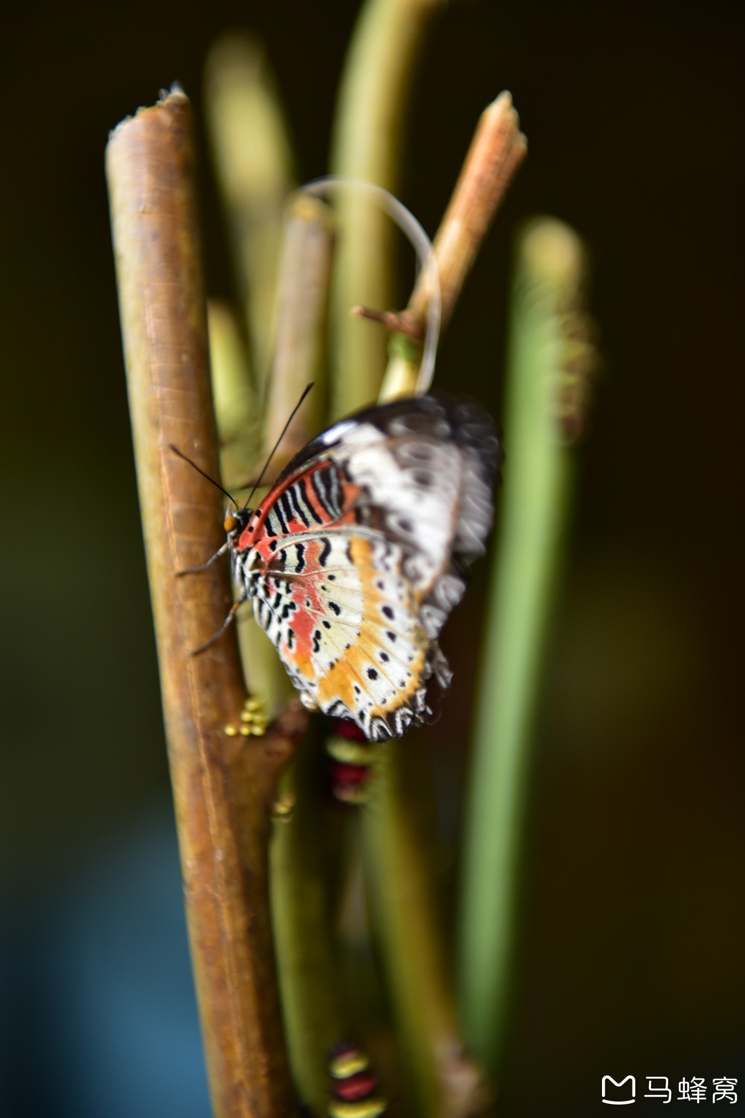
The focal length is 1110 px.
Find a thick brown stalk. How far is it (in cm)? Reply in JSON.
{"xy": [299, 328], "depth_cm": 14.9}
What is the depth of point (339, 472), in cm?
13.0
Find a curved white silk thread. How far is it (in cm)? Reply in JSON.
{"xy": [419, 248], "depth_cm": 15.3}
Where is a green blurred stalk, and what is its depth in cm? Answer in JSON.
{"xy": [518, 627], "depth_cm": 18.5}
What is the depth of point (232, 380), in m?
0.171
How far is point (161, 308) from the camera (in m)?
0.127
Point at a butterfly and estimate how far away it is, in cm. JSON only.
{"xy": [369, 554], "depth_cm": 13.6}
